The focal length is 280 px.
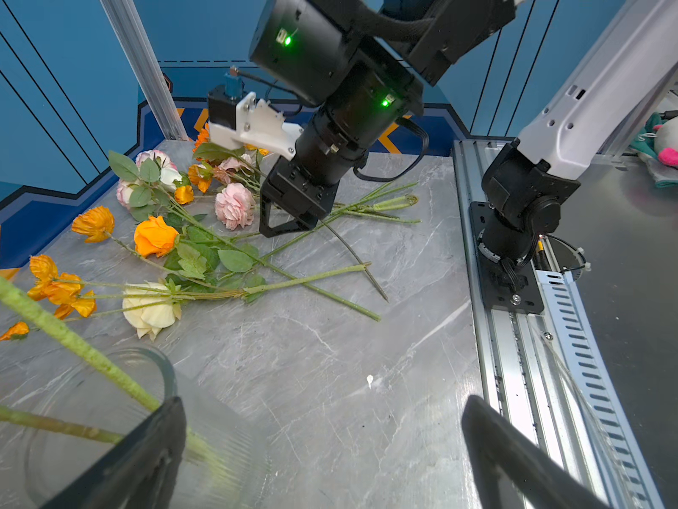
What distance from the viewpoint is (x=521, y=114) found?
0.602 metres

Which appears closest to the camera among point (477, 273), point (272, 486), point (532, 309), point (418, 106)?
point (418, 106)

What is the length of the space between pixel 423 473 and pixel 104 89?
2.765 ft

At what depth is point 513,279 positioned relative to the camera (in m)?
0.400

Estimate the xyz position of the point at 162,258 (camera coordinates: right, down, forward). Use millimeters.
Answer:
(-291, 7, 454)

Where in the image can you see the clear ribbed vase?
(210, 440)

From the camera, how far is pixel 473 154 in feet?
2.029

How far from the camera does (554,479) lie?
65mm

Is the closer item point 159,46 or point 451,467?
point 451,467

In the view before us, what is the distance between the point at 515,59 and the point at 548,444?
57.8 cm

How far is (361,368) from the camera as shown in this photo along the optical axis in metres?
0.342

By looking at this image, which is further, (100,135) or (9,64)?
(100,135)

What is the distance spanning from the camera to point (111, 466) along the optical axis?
0.207 feet

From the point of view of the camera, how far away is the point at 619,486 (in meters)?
0.276

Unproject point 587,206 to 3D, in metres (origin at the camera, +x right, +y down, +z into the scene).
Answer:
(0.423, -0.076, 0.509)

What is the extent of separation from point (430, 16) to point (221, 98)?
0.618ft

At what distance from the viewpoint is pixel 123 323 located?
1.255ft

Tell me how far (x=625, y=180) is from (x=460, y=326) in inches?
18.18
